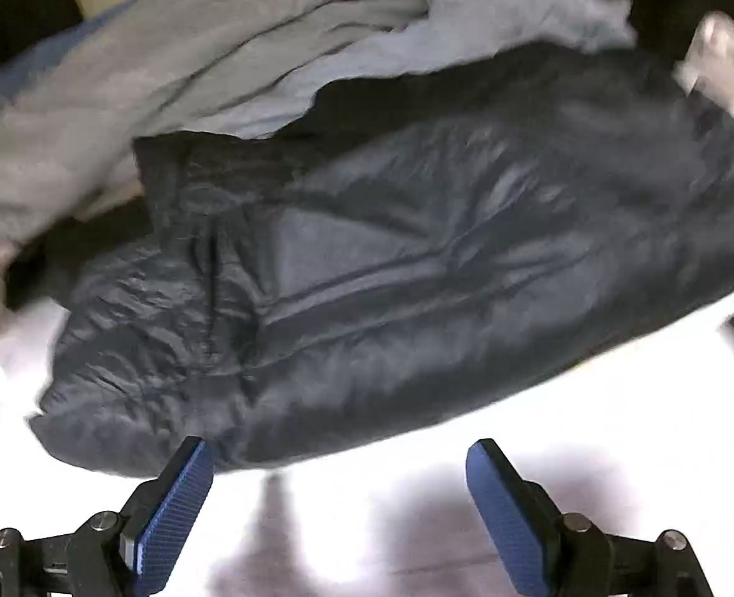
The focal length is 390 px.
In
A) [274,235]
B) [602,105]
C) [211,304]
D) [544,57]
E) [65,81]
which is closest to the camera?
[211,304]

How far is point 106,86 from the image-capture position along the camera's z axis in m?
0.42

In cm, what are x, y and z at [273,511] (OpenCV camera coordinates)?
(-3.6, 8.3, 13.2)

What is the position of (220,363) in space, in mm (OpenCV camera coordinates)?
(-59, 25, 146)

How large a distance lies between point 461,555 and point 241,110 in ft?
1.73

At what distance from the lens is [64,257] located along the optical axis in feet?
0.98

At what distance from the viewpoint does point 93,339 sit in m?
0.15

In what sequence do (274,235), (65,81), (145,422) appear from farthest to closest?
(65,81) > (274,235) > (145,422)

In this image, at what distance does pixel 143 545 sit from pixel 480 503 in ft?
0.29

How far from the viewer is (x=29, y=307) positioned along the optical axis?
12.78 inches

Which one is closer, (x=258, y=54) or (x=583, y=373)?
(x=583, y=373)

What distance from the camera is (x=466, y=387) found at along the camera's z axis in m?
0.14

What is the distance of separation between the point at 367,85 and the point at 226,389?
36.1 centimetres

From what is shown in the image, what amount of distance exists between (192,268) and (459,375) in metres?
0.14

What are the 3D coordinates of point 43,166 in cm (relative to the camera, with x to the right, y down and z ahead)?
(-49.3, -22.6, 41.8)

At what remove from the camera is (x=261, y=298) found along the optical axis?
17.3cm

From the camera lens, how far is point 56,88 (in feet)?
1.42

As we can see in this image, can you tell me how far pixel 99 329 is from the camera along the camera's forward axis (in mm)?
153

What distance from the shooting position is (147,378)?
0.447 ft

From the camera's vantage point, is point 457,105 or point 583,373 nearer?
point 583,373

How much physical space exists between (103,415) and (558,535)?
0.16 m

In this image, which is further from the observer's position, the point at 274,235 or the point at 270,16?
the point at 270,16

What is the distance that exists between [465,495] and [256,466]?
8.0 centimetres
